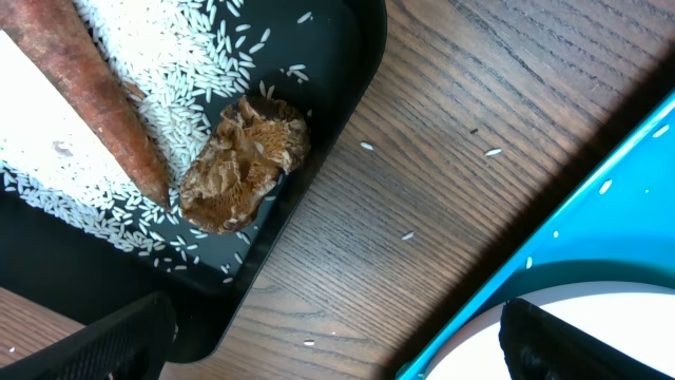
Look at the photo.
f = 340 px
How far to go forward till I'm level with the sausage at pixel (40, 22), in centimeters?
7.0cm forward.
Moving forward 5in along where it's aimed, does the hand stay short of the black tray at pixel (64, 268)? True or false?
False
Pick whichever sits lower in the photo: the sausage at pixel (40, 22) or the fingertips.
In the photo, the fingertips appear lower than the sausage at pixel (40, 22).
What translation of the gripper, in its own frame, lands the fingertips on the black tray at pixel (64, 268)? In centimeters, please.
Move the gripper 13.9cm left, 3.9cm down and 6.7cm forward.
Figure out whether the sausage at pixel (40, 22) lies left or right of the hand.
Pretty sure it's left.
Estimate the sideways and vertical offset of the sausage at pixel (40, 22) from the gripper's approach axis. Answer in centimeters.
To line the gripper up with the sausage at pixel (40, 22) in its own frame, it should move 11.0cm left and 7.3cm up.
